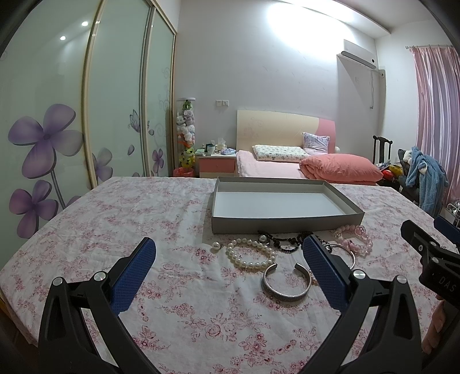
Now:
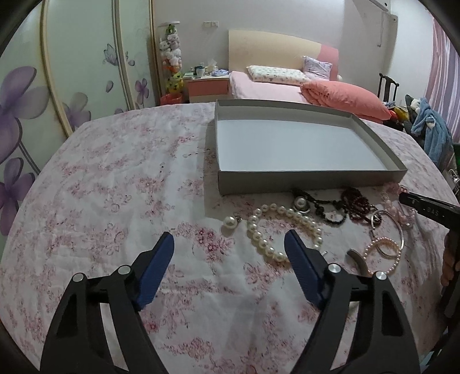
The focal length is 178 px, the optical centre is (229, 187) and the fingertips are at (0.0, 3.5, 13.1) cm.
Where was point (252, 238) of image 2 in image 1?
[228, 255]
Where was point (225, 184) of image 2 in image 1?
[215, 225]
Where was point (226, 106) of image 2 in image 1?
[224, 182]
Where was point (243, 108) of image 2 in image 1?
[238, 183]
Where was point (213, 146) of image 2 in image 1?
[211, 207]
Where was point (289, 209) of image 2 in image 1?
[254, 241]
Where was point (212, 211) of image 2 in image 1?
[206, 241]
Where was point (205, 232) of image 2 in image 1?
[200, 250]
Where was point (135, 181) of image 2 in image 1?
[158, 222]
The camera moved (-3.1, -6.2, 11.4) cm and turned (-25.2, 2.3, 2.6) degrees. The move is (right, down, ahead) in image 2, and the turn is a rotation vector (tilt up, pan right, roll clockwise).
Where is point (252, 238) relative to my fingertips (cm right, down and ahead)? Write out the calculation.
Match in image 1: (228, 255)
Lens distortion: small
Without the rotation = (228, 255) rotated by (25.2, -2.3, -2.6) degrees = (222, 174)
Parallax in y = 174 - 238 = -64 px
Pixels from centre = 174 - 187 = -13 px
Depth = (focal length * move down - pixels from centre * move ahead) / parallax = (178 * (-6.2) - (-13) * 11.4) / (-64) = (-1103.6 - (-148.2)) / (-64) = -955.4 / (-64) = 14.9 cm
Right of the camera ~ 2.0 cm
Down from the camera ~ 4.5 cm
Offset = (right, down, depth) - fingertips = (2.0, 4.5, 14.9) - (0.0, 3.5, 13.1) = (2.0, 1.0, 1.8) cm
If I closed now, would that point be between the fingertips? maybe
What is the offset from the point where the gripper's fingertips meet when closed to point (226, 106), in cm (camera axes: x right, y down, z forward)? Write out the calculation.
Match in image 1: (224, 182)
Lens distortion: too large to triangulate
Depth ~ 31.2 cm
Right of the camera ~ -0.6 cm
Down from the camera ~ -15.1 cm
Offset = (right, down, depth) - fingertips = (-0.6, -15.1, 31.2) - (0.0, 3.5, 13.1) = (-0.6, -18.6, 18.1) cm
If I closed now, would that point be between the fingertips? no
